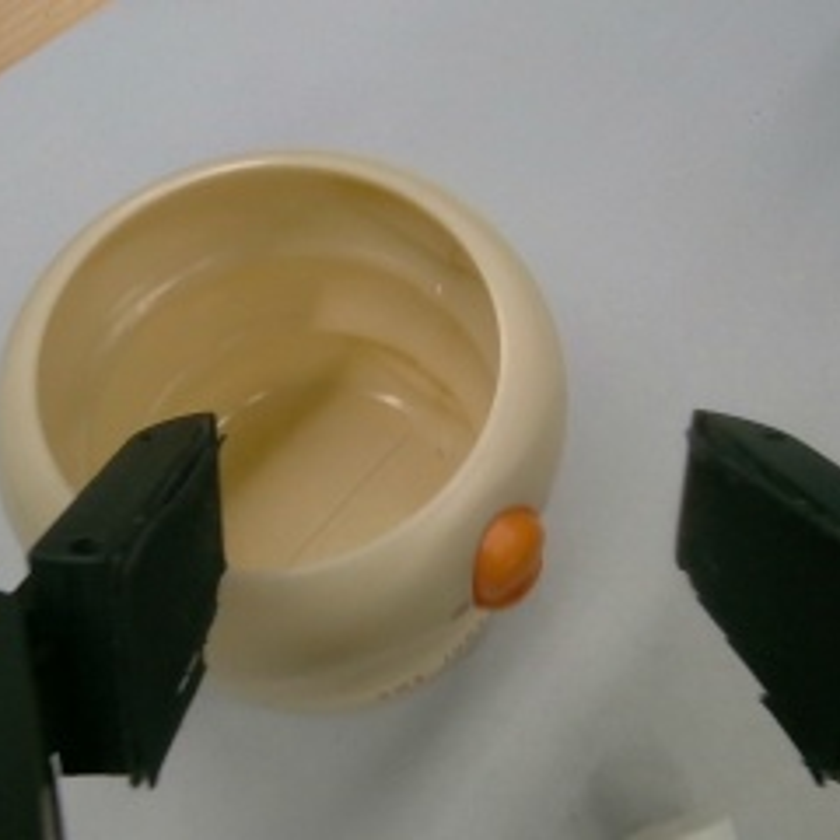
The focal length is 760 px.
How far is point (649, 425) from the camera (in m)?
0.228
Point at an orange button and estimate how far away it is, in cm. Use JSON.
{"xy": [509, 558], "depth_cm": 11.8}
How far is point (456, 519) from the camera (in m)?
0.115
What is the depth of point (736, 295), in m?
0.248
